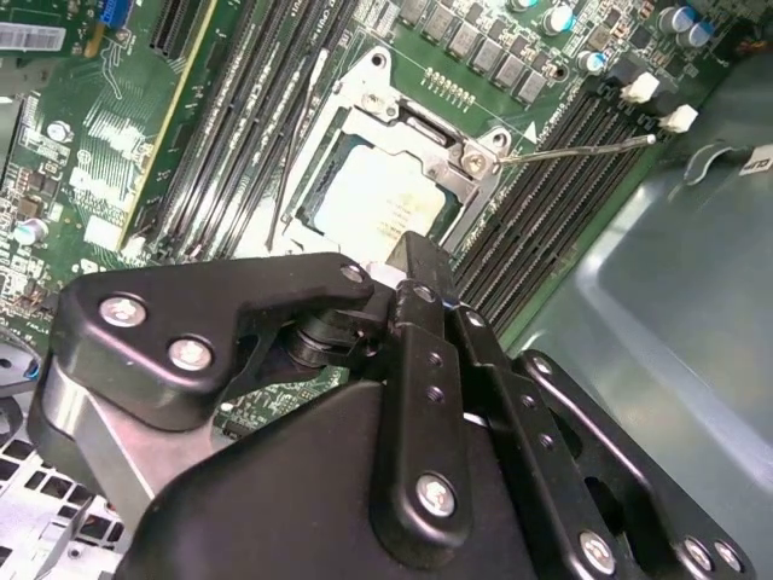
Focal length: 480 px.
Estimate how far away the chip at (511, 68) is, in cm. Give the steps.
True size ≈ 1.1 cm
Edges: (501, 85), (517, 59)
Size in the image = √((517 − 501)² + (85 − 59)²) = 31 px
Depth = focal length × true size ÷ size in the image = 480 × 1.1 ÷ 31 = 17.0 cm
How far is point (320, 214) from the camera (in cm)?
19.5
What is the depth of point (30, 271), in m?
0.208
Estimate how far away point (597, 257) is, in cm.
21.4
